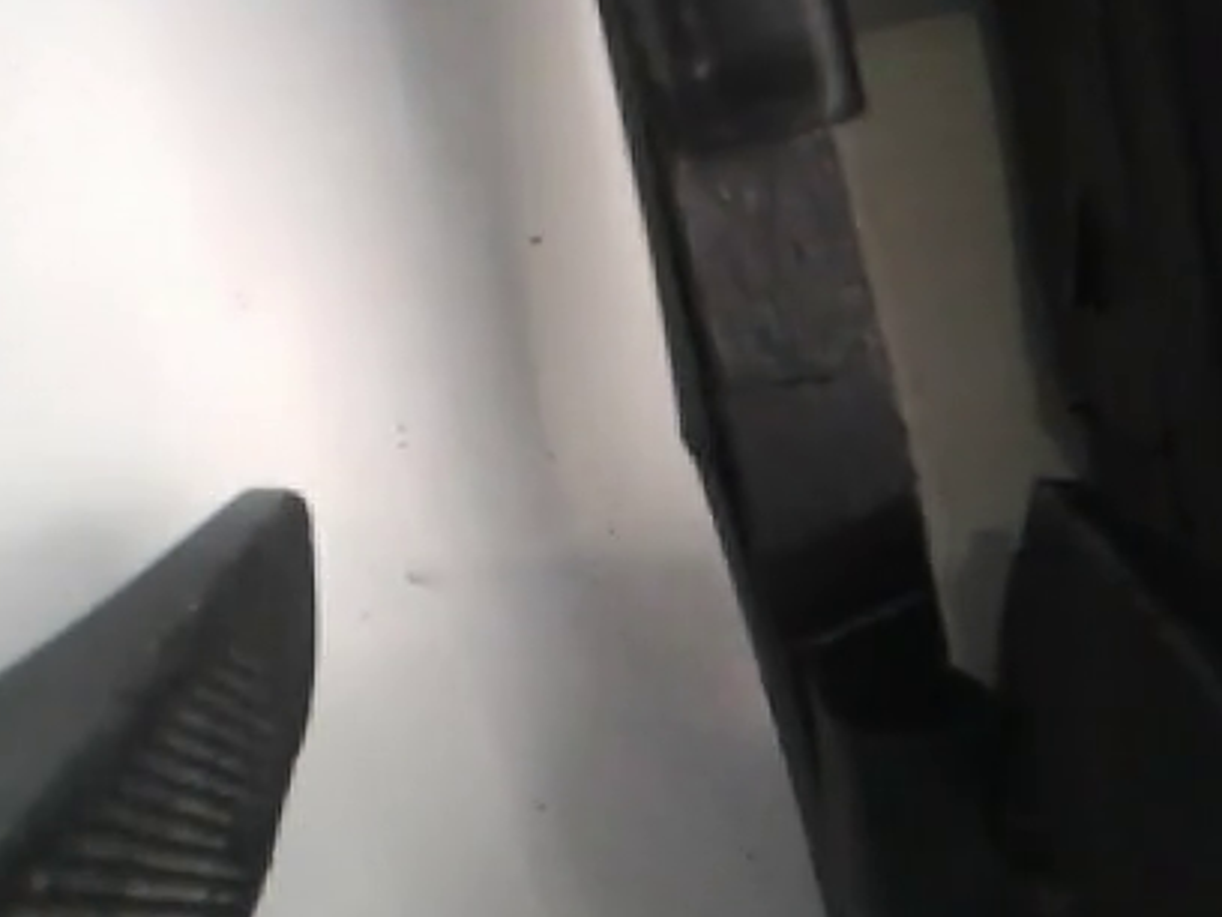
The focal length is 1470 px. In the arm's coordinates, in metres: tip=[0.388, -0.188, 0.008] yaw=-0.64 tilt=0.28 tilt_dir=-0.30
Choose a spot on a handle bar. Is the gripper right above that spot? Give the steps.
Handle bar: at (771, 298)
Spot straight below the gripper: (584, 477)
Offset right in the picture ≈ 0.008 m
Offset up in the picture ≈ 0.028 m
Picture right, in the arm's axes = (cos(yaw), sin(yaw)) = (cos(-0.64), sin(-0.64)) = (0.802, -0.597)
Picture up, in the arm's axes = (-sin(yaw), cos(yaw)) = (0.597, 0.802)
Move = offset right × picture right + offset up × picture up = 0.008 × (0.802, -0.597) + 0.028 × (0.597, 0.802) = (0.023, 0.018) m
Goal = tip + move = (0.388, -0.188) + (0.023, 0.018) = (0.411, -0.170) m
Distance to move = √(0.023² + 0.018²) = 0.029 m
Lined up (within 0.02 m)? 0.029 ≥ 0.02, so no
